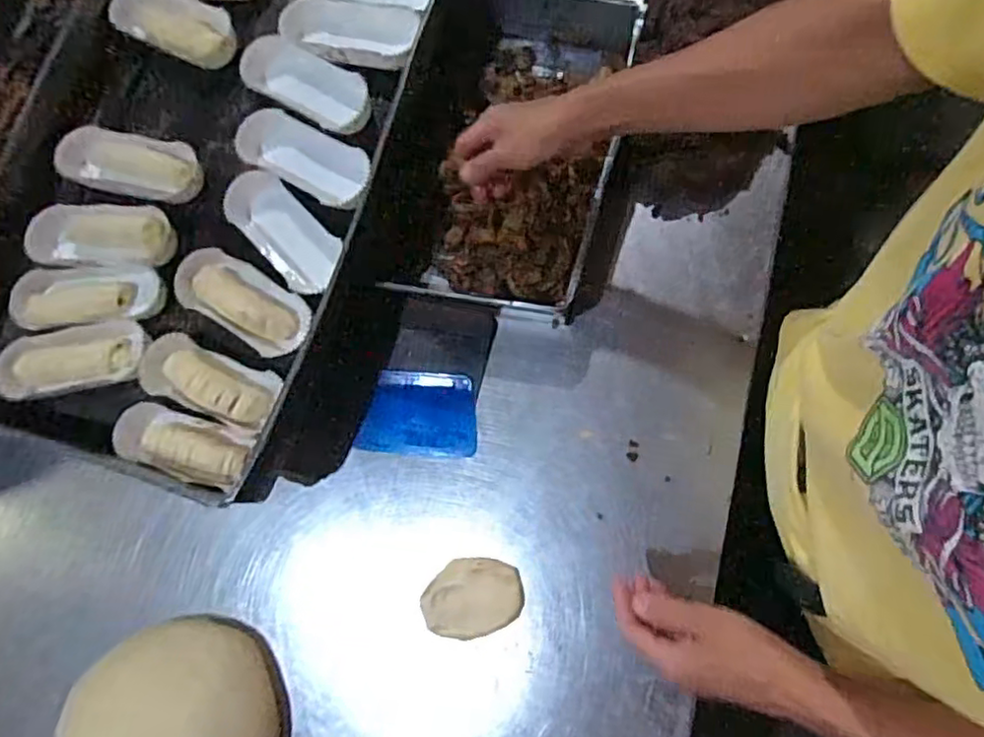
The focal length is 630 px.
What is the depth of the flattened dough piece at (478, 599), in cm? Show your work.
Edge pixels: (419, 599), (525, 599)
Physical size ≈ 10.5 cm
Size in the image = 525 − 419 = 106 px
Depth = focal length × physical size / size in the image = 630 × 10.5 / 106 = 62.4 cm
